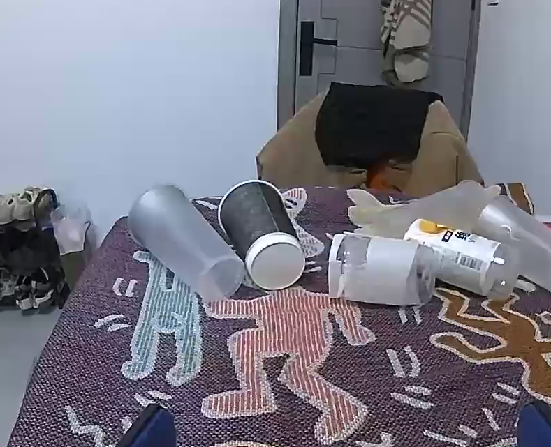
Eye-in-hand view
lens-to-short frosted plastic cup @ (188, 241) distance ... 44.9 centimeters
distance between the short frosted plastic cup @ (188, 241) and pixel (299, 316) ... 14.1 centimeters
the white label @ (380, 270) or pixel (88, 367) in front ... pixel (88, 367)
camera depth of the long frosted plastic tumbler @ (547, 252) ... 42.7 centimeters
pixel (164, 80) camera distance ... 170.3 centimeters
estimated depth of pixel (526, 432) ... 9.1 centimeters
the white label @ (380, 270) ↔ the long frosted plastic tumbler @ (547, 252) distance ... 21.6 centimeters
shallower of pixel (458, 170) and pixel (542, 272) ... pixel (542, 272)
